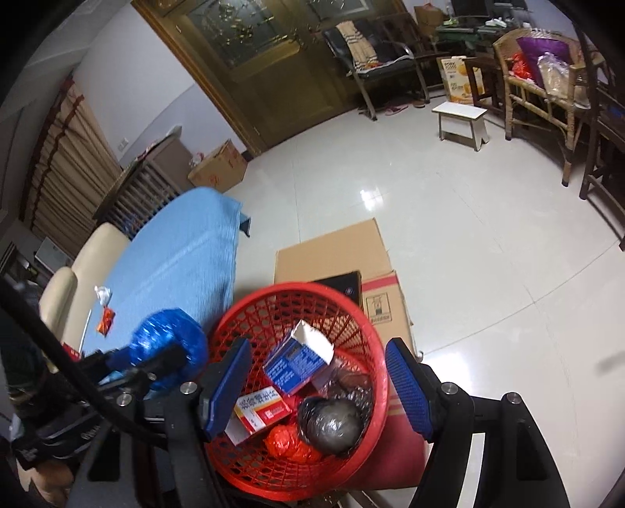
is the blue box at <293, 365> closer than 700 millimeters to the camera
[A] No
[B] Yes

B

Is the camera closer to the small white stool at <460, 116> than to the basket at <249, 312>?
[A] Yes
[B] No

B

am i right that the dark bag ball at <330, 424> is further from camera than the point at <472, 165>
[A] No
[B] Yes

A

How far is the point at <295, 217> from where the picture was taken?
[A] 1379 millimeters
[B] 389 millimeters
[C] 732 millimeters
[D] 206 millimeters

A

